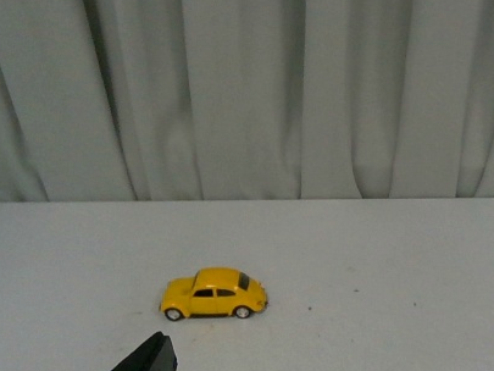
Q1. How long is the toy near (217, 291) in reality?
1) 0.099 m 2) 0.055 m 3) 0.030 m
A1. 1

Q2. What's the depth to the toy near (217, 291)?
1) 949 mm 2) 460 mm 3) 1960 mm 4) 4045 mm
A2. 2

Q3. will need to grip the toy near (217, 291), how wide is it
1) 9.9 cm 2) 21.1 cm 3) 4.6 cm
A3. 3

